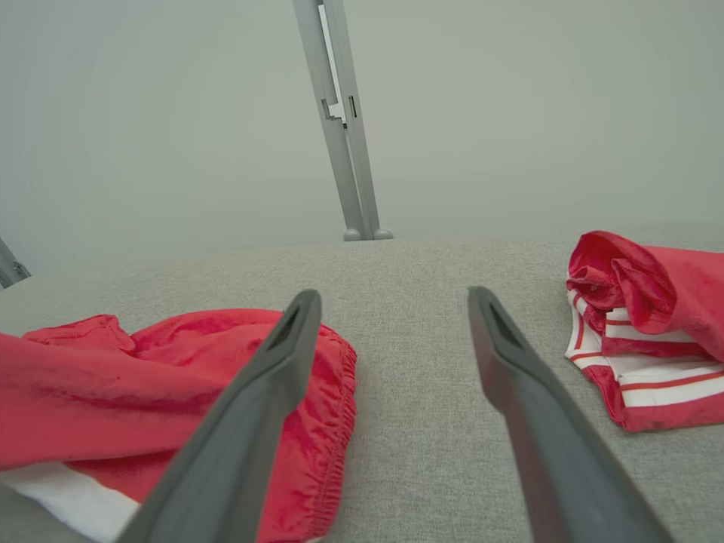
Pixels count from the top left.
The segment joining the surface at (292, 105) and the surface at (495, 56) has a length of 0.362 metres.
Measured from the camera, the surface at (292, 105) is 0.688 metres away.
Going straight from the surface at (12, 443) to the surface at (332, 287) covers 0.257 metres.
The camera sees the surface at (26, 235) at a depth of 1.001 metres.
